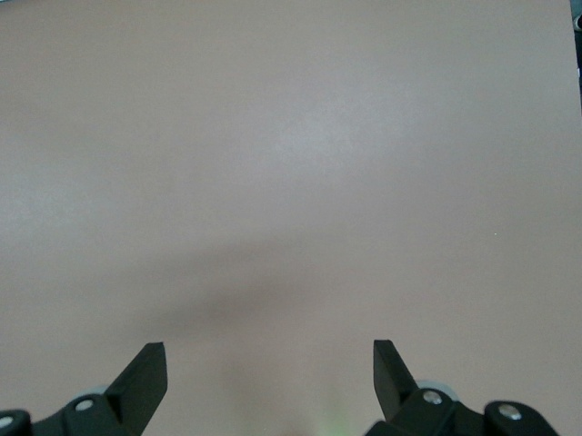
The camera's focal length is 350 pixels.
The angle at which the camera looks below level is 85 deg.
